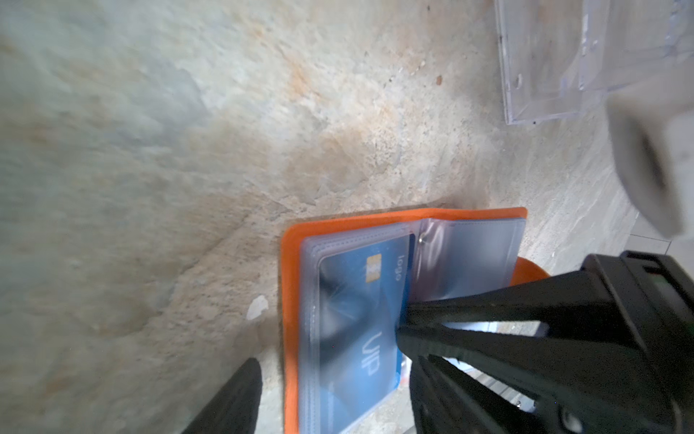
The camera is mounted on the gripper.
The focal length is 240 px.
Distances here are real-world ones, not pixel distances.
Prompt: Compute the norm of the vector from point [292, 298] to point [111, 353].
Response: About 54mm

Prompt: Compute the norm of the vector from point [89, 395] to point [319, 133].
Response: About 102mm

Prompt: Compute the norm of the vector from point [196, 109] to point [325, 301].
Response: About 70mm

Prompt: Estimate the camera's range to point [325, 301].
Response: About 91mm

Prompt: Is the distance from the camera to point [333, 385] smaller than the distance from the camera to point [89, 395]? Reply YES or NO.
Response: NO

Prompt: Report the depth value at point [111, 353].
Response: About 70mm

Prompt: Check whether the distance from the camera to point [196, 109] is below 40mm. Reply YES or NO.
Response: NO

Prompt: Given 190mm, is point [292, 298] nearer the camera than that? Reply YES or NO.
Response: YES

